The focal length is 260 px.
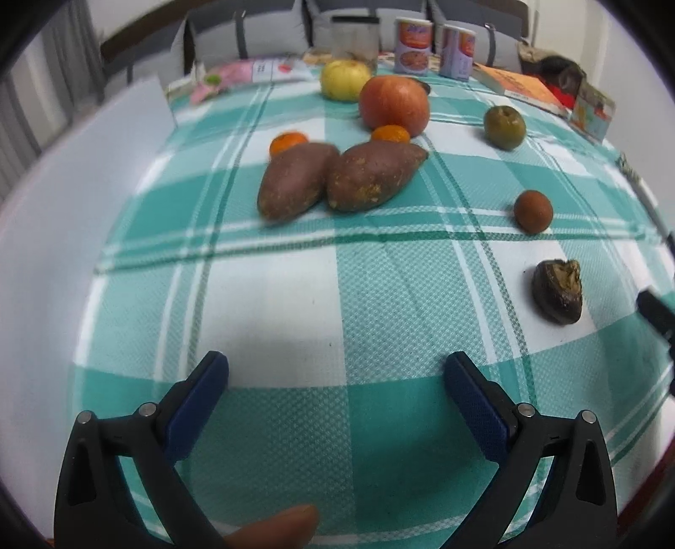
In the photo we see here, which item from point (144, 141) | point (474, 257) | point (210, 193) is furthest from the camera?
point (144, 141)

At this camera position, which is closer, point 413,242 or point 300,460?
point 300,460

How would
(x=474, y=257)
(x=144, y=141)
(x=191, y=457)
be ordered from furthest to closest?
1. (x=144, y=141)
2. (x=474, y=257)
3. (x=191, y=457)

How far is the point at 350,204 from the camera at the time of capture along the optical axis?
0.145 m

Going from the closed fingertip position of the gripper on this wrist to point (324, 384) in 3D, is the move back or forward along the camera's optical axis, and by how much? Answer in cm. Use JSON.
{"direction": "back", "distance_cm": 2.2}

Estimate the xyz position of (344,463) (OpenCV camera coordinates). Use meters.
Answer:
(0.004, 0.077, 0.089)

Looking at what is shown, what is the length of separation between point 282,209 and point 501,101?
0.443 m

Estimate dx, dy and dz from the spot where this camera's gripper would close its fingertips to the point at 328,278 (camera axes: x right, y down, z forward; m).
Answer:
(-0.003, -0.036, 0.007)

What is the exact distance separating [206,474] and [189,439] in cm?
4.3

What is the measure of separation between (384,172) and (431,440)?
14.0 cm

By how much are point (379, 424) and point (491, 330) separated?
0.073 meters

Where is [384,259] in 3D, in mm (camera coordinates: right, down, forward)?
(27, -11, 141)

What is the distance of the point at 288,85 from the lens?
331 mm

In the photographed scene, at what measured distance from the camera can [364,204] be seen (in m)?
0.148

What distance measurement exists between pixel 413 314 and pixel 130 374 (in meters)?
0.164

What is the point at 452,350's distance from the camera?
112 mm

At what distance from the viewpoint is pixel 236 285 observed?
139 millimetres

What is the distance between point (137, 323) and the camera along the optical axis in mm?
128

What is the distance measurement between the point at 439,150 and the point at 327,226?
13.7cm

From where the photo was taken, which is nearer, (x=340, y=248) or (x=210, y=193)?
(x=340, y=248)

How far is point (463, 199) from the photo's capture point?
165 mm

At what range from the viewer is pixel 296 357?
11.6 cm

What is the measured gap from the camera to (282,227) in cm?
15.8

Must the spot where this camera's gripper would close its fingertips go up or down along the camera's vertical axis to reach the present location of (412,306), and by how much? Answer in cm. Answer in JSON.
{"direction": "up", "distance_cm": 2.1}

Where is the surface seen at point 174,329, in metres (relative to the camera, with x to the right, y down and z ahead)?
(-0.091, 0.028, 0.126)

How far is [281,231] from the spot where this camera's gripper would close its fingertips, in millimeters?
77

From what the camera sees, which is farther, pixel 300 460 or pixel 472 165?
pixel 472 165
